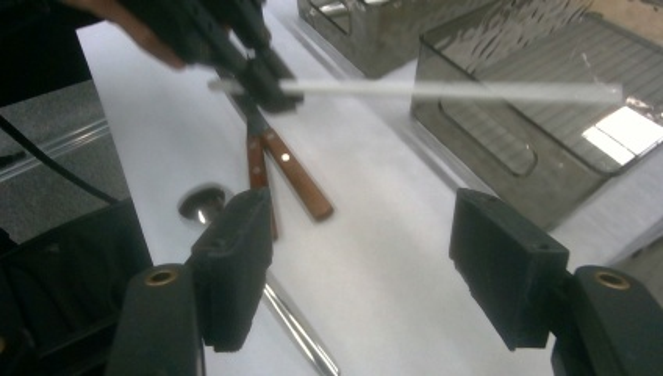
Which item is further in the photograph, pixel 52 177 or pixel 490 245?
pixel 52 177

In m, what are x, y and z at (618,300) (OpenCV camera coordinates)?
(0.050, 0.019, 0.059)

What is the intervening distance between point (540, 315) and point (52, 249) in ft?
1.343

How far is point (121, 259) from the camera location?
0.317m

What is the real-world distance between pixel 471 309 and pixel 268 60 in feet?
0.670

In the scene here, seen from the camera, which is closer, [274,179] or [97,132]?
[274,179]

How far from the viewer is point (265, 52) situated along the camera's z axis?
213 mm

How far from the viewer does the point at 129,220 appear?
14.07 inches

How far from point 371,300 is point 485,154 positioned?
132 millimetres

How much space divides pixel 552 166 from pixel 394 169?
0.367 feet

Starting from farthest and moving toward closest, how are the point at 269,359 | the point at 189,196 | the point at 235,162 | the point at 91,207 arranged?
the point at 91,207, the point at 235,162, the point at 189,196, the point at 269,359

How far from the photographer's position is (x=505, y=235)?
0.248 ft

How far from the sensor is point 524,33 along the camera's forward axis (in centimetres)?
32.6

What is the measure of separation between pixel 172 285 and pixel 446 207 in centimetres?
22.6

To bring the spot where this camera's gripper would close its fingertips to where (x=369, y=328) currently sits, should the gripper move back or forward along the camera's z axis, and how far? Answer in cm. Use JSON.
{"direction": "forward", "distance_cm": 10.3}

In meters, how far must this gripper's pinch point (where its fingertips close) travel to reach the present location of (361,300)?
0.132

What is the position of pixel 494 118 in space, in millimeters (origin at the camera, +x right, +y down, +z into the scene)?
(106, -45, 219)

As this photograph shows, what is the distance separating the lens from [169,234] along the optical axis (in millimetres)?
260

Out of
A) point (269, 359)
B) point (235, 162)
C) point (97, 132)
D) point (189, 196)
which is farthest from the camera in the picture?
point (97, 132)

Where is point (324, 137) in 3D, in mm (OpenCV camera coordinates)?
(-6, -45, 302)

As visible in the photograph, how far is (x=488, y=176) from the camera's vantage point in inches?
10.06

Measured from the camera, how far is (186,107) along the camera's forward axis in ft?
1.088

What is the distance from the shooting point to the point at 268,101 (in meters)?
0.215

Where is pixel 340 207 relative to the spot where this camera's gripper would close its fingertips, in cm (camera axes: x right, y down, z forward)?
(-0.2, 0.8, 15.0)

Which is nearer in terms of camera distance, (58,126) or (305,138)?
(305,138)

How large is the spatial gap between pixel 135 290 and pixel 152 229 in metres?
0.226

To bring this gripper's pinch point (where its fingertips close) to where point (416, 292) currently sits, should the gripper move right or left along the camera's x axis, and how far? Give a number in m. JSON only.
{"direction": "right", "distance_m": 0.048}
